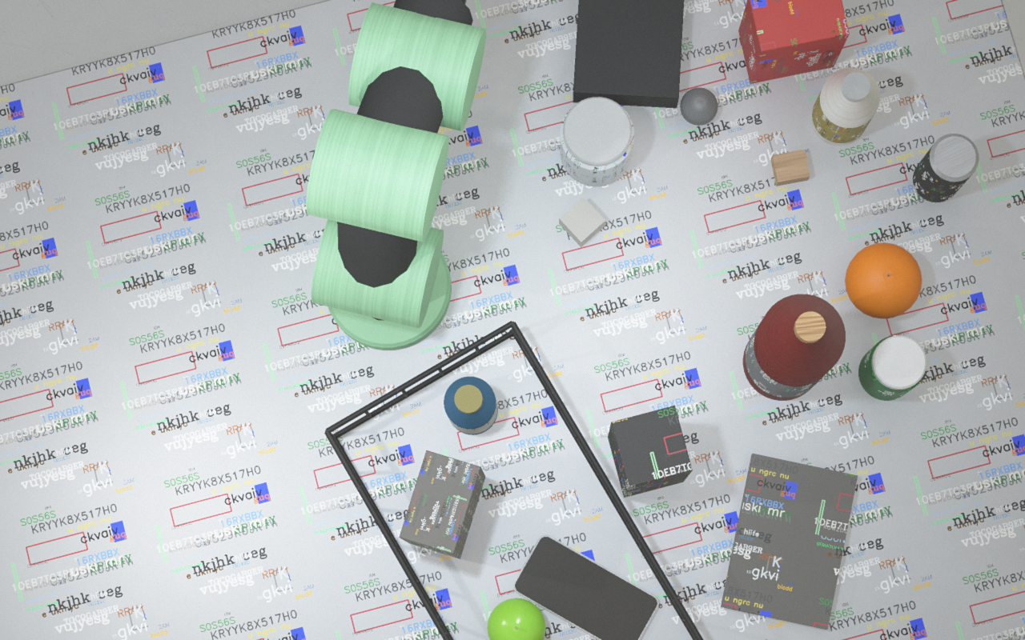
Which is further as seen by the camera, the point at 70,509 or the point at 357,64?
the point at 70,509

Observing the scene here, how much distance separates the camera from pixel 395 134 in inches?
90.85

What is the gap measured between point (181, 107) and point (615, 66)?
0.498 metres

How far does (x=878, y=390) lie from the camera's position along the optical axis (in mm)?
2596

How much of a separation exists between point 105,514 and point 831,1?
0.981 m

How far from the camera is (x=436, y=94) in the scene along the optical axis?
236.8cm

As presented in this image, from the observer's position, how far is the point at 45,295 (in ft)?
8.854

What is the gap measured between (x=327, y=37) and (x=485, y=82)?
189 millimetres

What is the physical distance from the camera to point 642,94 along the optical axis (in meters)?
2.664

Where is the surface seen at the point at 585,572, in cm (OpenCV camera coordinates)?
(8.1, 27.9, 263.7)

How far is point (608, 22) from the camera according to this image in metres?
2.675

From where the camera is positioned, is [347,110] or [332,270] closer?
[332,270]

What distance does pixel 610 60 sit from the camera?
8.759 feet

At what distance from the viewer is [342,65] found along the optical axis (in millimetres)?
2727

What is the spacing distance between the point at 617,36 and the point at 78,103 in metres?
0.620

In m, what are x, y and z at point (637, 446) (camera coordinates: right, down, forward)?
(0.129, 0.130, 2.467)
